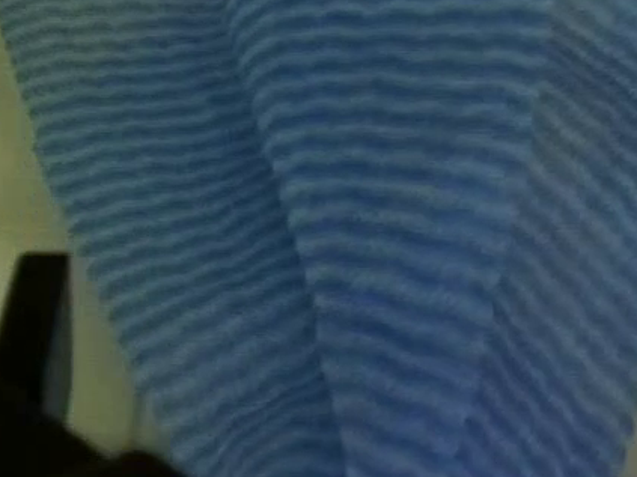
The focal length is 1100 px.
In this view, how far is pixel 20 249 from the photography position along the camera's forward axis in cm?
34.8

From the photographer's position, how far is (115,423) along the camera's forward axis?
316mm

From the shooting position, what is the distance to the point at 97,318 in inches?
13.24

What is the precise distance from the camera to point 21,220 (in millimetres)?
354
